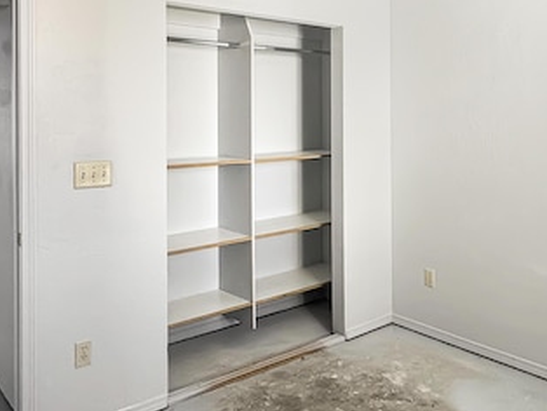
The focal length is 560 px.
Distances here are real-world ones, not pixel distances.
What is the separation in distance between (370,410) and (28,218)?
1812 millimetres

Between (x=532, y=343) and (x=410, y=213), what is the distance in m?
1.06

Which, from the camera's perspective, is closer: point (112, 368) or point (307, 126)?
point (112, 368)

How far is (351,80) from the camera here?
3534mm

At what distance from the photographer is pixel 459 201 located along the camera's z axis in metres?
3.40

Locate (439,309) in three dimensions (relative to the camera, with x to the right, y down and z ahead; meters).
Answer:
(1.07, 0.65, 3.64)

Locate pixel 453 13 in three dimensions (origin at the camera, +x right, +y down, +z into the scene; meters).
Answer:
(1.10, -1.18, 3.26)

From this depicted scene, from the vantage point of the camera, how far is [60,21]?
2428 millimetres

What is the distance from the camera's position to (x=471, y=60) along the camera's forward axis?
3.21m

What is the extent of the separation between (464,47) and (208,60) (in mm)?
1599

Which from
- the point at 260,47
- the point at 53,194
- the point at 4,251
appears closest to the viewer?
the point at 53,194

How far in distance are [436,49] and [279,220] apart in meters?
1.56

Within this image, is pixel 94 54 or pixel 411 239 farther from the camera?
pixel 411 239

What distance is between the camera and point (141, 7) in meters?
2.63

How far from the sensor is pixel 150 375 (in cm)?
293

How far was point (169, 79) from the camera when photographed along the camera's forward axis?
342 cm

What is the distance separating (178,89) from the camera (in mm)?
3478

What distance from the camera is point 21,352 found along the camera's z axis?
8.43ft

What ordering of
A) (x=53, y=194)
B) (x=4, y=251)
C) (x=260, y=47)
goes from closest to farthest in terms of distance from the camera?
(x=53, y=194) < (x=4, y=251) < (x=260, y=47)

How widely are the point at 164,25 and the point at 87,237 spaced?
41.6 inches

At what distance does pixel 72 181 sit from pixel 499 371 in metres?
2.47

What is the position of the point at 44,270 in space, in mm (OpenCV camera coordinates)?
(-974, 264, 2552)

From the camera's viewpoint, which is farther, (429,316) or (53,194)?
(429,316)
